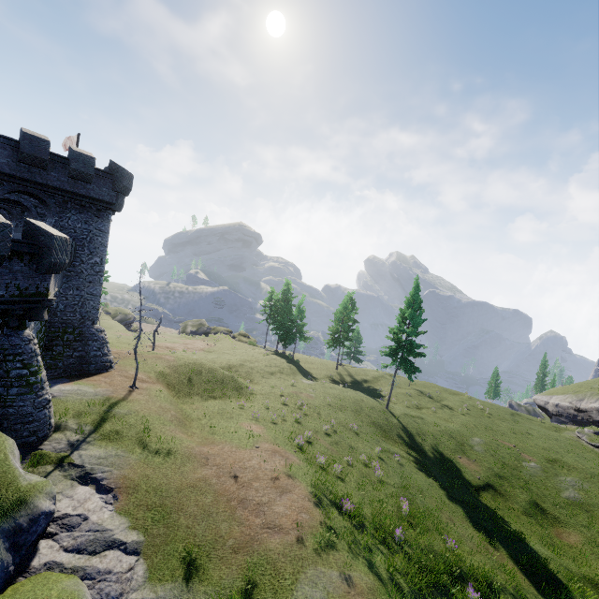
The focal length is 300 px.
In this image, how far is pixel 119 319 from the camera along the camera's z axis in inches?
2721

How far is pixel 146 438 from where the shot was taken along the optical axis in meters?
16.0

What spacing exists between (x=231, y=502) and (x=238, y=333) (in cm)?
5012

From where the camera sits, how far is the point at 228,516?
1241cm

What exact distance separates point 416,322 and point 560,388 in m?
37.2

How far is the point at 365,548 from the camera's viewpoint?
12.3m

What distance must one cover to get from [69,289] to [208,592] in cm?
2121

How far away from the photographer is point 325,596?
951 cm

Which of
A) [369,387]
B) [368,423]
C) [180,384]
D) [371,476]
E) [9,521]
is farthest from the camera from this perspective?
[369,387]

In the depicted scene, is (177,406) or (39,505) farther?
(177,406)

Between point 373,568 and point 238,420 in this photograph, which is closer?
point 373,568

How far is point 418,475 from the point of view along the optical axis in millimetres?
23516

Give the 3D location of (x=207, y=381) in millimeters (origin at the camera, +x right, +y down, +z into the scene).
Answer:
(-8412, 7473, 27328)

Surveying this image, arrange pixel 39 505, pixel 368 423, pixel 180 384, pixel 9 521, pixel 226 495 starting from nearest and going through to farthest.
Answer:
pixel 9 521 < pixel 39 505 < pixel 226 495 < pixel 180 384 < pixel 368 423

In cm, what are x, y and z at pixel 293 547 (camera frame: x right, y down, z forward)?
(-22, 914, 1102)

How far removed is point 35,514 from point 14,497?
878mm

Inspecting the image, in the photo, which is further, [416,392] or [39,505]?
[416,392]

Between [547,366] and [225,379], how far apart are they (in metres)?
80.5

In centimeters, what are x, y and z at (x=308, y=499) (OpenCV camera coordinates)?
(41, 928, 1391)

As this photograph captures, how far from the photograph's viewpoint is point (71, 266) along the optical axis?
21.9 m

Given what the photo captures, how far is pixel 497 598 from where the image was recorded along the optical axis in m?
14.1

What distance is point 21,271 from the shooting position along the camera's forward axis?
12977mm

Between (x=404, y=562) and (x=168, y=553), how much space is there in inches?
389
